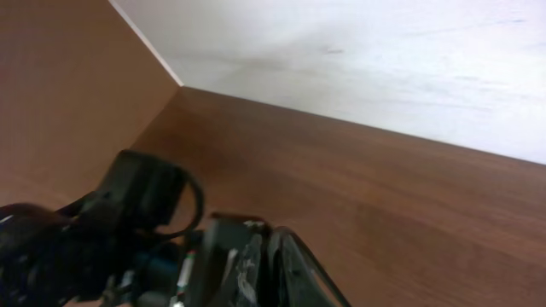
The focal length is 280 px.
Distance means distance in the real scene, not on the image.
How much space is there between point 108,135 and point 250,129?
36.4 centimetres

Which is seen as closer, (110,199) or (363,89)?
(110,199)

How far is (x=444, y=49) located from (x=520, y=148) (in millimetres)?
200

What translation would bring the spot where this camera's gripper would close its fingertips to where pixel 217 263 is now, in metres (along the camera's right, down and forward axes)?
(-0.037, 0.043, 0.097)

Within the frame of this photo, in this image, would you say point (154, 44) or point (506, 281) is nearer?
point (506, 281)

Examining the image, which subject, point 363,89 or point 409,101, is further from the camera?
point 363,89

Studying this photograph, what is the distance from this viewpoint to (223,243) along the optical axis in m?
0.193

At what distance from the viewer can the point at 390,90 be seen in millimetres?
435

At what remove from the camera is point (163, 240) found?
0.759 feet

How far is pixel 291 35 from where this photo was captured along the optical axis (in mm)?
447

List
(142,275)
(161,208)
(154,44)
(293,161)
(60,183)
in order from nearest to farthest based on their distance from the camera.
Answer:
(142,275), (161,208), (293,161), (60,183), (154,44)

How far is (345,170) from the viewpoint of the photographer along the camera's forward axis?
19.59 inches

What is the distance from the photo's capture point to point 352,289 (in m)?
0.392

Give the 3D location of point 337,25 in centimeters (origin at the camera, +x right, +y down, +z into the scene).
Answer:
(9.4, -17.9, 38.8)

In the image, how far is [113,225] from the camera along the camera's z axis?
0.715 ft

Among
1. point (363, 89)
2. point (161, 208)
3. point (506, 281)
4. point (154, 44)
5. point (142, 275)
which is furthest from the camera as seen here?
point (154, 44)

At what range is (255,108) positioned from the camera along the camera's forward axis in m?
0.664

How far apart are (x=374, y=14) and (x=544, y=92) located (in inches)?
8.55

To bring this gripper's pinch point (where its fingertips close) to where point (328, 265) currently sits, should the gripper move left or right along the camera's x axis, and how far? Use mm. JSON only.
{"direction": "right", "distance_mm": 89}

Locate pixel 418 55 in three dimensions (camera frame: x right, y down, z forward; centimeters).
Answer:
(19.5, -12.7, 36.2)

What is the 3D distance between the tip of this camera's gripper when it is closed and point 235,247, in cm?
10.6

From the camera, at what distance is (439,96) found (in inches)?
15.61

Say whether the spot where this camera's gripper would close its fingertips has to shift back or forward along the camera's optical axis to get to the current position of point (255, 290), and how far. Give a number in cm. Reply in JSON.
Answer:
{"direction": "back", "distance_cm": 3.5}

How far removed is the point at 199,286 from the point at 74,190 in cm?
63.3

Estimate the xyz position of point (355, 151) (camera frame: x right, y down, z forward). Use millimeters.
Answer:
(157, -2, 511)

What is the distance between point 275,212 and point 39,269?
0.365m

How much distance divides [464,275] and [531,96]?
23.8 cm
